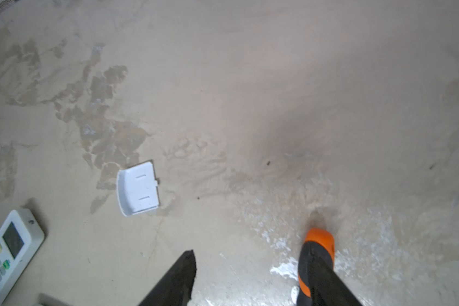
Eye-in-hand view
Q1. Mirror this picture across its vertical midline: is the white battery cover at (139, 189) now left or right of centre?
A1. right

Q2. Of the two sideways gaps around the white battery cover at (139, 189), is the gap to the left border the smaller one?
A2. yes

